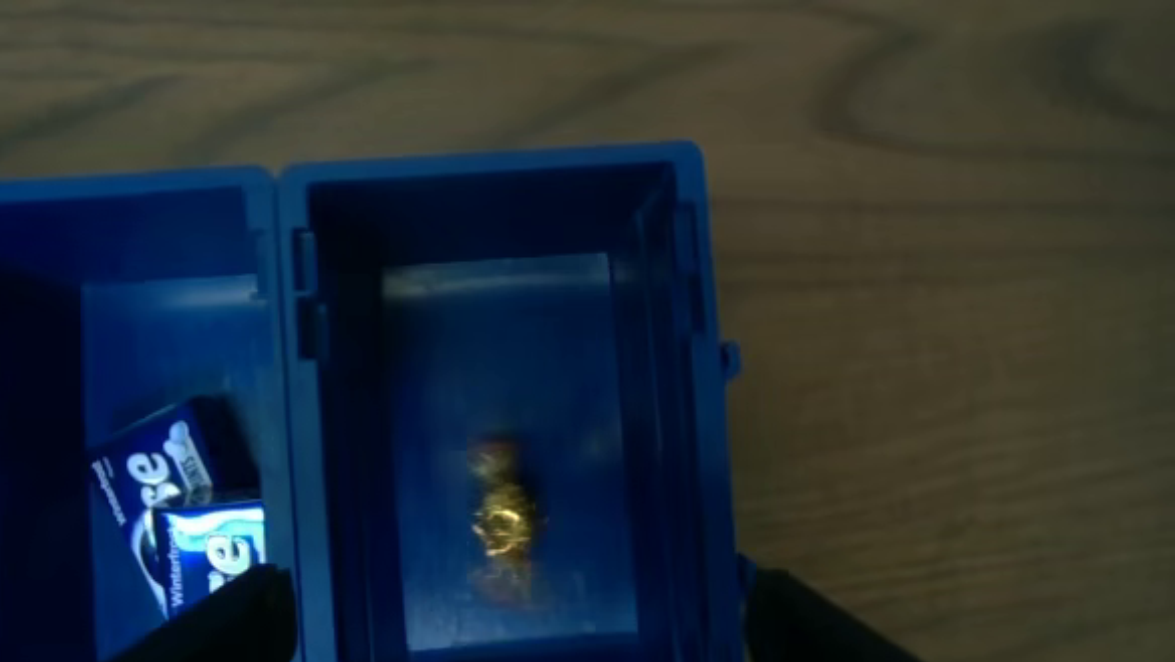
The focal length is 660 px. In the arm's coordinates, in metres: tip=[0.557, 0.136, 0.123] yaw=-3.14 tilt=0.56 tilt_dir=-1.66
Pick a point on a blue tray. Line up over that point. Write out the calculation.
Blue tray: pixel (421, 304)
Where the gripper would land: (508, 479)
Gap right in the picture ≈ -0.032 m
Gap up in the picture ≈ 0.059 m
Picture right, in the arm's axes = (cos(yaw), sin(yaw)) = (cos(-3.14), sin(-3.14)) = (-1.000, -0.002)
Picture up, in the arm's axes = (-sin(yaw), cos(yaw)) = (0.002, -1.000)
Move = gap right * picture right + gap up * picture up = -0.032 * (-1.000, -0.002) + 0.059 * (0.002, -1.000) = (0.032, -0.059) m
Target = tip + move = (0.557, 0.136) + (0.032, -0.059) = (0.589, 0.077) m
Distance to move = sqrt(0.032^2 + (-0.059)^2) = 0.067 m
Lined up to begin with (within 0.02 m)? 0.067 >= 0.02, so no
